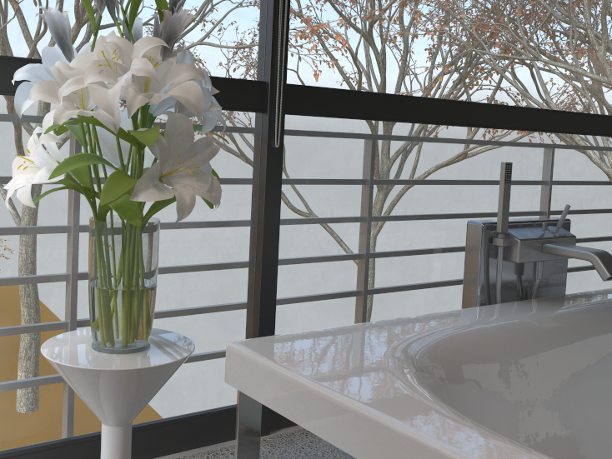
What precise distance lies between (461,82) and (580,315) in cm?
1605

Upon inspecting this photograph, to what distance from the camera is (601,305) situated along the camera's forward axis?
6.78 feet

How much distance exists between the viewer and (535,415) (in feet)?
5.74

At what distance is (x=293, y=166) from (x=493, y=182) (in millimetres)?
2518

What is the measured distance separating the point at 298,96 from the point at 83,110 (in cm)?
103

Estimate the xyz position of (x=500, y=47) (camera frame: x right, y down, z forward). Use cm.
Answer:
(371, -347, 1407)

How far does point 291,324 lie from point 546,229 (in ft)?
5.46

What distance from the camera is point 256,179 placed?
486 centimetres

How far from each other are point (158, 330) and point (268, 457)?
706mm

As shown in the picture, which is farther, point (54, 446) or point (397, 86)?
point (397, 86)

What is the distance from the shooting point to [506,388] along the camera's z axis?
1.71 metres

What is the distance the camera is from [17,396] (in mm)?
14749

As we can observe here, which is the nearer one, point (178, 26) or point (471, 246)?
point (178, 26)

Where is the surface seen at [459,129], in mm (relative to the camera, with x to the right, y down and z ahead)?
(835, -548, 4051)

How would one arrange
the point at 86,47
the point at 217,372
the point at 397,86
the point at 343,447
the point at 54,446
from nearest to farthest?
the point at 343,447 → the point at 86,47 → the point at 54,446 → the point at 217,372 → the point at 397,86

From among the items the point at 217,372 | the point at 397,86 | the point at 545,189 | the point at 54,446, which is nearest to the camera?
the point at 54,446

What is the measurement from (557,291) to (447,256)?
1.69 meters

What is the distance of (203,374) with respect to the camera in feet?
10.9

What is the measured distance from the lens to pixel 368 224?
5.12 m

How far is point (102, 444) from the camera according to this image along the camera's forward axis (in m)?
1.52

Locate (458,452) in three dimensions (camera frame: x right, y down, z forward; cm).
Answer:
(21, 30, 103)

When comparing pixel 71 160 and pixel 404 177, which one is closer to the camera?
pixel 71 160

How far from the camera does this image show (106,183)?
1.27 metres
